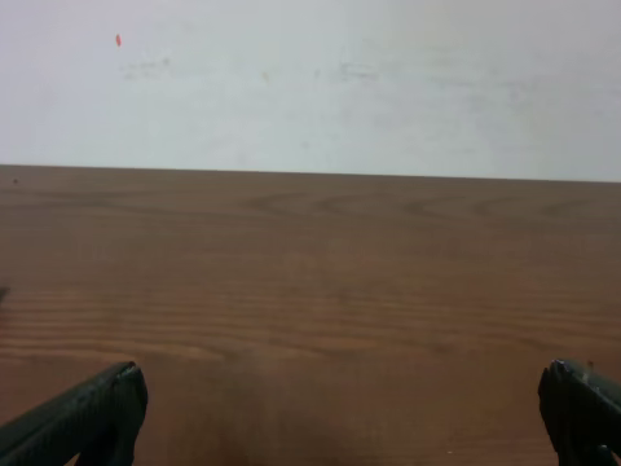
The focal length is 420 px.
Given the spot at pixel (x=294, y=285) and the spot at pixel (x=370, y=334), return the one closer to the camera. the spot at pixel (x=370, y=334)
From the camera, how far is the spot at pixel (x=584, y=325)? 360 millimetres
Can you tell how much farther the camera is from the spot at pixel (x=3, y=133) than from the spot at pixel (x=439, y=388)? 292 millimetres
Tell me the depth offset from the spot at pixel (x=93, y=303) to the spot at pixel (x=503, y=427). -99 millimetres
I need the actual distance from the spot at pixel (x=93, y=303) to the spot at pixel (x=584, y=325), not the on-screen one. 433 millimetres
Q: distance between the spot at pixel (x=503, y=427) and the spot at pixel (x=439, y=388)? 49 millimetres
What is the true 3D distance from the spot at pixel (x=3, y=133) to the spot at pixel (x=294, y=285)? 475 millimetres
